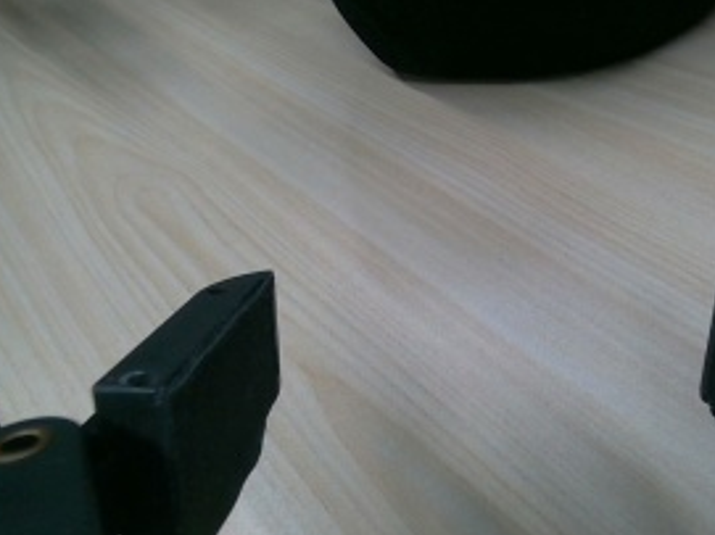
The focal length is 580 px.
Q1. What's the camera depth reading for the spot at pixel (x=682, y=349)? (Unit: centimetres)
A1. 12.9

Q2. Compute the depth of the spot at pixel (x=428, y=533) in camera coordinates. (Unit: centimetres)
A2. 12.3

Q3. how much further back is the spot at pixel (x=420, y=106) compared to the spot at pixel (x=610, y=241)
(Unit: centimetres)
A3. 5.3

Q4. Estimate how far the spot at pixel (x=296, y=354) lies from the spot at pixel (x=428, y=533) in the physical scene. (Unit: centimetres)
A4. 5.9

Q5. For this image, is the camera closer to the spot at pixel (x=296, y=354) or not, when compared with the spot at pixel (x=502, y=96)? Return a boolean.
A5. true

